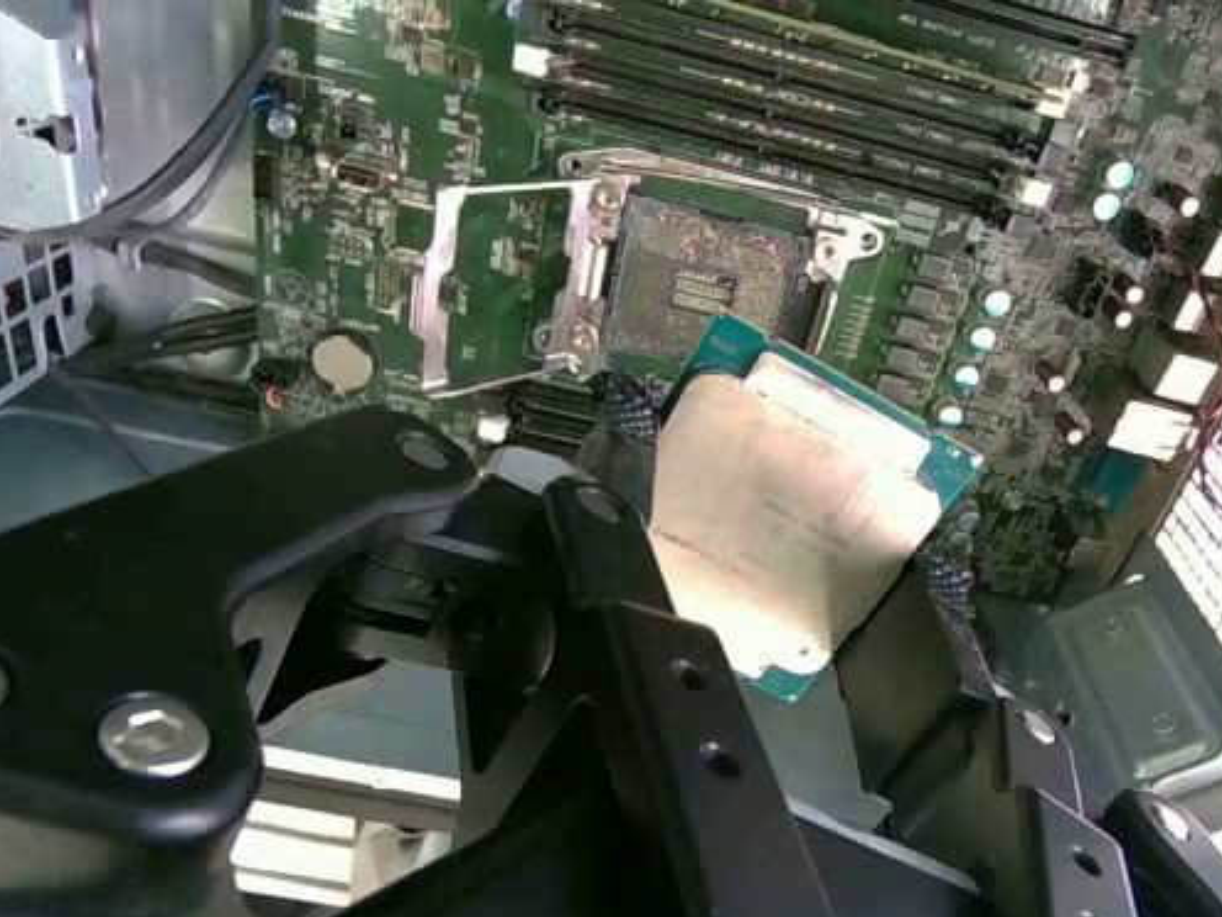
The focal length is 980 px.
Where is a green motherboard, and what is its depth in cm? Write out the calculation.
Location: (516, 195)
Endpoints: (263, 138), (1149, 303)
Span in the image = √((1149 - 263)² + (303 - 138)²) = 901 px
Real span ≈ 28.0 cm
Distance = focal length · real span / span in the image = 980 · 28.0 / 901 = 30.5 cm
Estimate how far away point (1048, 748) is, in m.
0.116
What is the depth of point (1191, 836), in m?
0.110
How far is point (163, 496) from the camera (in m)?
0.080
